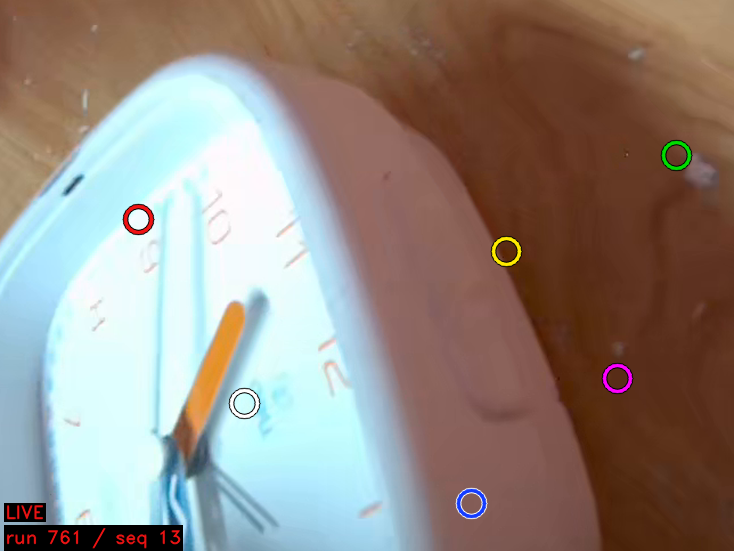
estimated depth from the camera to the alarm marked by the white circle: 0.126 meters.
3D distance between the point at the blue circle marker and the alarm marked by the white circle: 0.048 meters.
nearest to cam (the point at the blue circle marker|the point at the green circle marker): The point at the blue circle marker.
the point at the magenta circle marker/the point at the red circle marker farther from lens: The point at the red circle marker.
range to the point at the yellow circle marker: 0.128 meters.
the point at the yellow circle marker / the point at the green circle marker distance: 0.030 meters.
